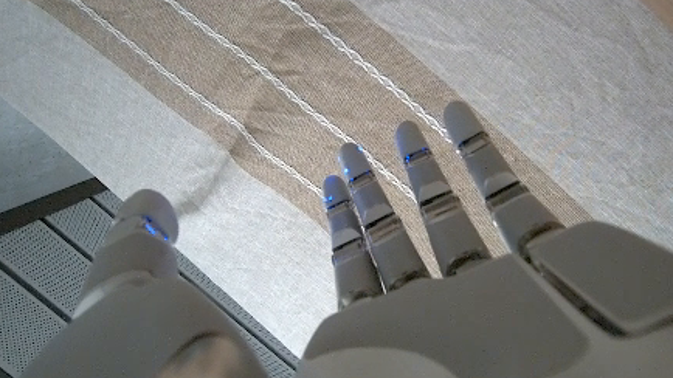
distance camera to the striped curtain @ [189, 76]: 25 in
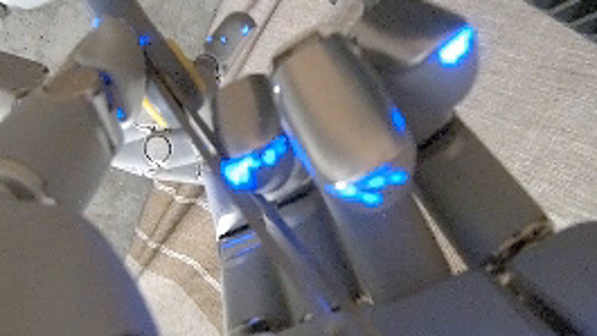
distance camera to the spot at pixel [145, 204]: 40 in
